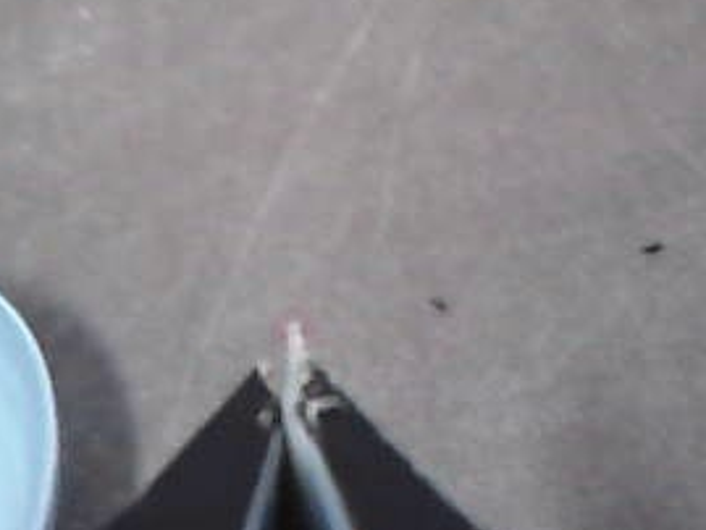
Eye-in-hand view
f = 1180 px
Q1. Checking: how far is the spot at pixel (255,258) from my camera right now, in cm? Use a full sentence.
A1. The camera sees the spot at pixel (255,258) at a depth of 32.1 cm.

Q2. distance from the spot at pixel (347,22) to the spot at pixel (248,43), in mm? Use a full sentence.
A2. The real-world distance between the spot at pixel (347,22) and the spot at pixel (248,43) is approximately 35 mm.

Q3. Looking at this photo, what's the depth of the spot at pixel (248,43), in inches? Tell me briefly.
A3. The spot at pixel (248,43) sits 15.7 in from the camera.

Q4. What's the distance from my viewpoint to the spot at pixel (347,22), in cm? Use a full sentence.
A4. From the viewpoint of this photo, the spot at pixel (347,22) is 39.3 cm away.

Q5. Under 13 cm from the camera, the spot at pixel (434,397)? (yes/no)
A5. No.

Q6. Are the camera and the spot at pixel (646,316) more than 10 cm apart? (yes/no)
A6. Yes.

